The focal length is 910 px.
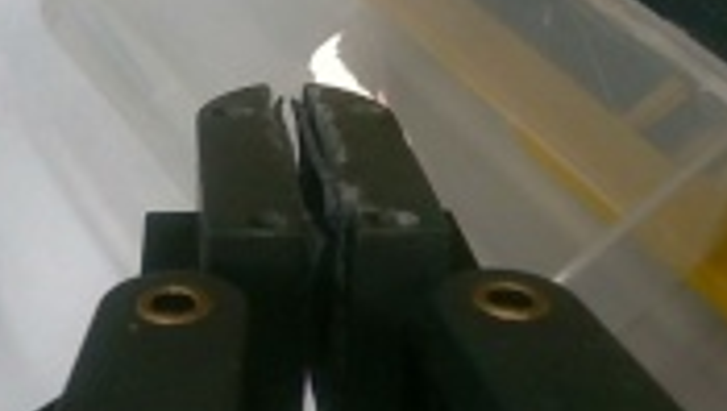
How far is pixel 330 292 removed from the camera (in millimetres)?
88

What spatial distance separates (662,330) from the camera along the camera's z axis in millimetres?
240

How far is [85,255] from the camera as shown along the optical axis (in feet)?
0.877

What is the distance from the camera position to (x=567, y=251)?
0.251 meters

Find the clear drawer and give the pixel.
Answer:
(280,6)

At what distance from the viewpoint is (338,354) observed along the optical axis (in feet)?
0.281

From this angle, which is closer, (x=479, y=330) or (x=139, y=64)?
(x=479, y=330)

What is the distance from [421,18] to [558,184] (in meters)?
0.059

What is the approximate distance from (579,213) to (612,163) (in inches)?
1.60

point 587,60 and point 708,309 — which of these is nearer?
point 587,60

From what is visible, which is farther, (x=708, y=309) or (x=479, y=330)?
(x=708, y=309)

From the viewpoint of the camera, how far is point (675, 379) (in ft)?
0.767

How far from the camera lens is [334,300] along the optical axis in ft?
0.282

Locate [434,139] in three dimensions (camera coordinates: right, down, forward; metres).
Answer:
(0.019, -0.020, 0.270)

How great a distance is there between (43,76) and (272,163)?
9.04 inches

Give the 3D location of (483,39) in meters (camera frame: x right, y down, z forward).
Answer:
(0.028, -0.040, 0.224)

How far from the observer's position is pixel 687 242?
19.1cm
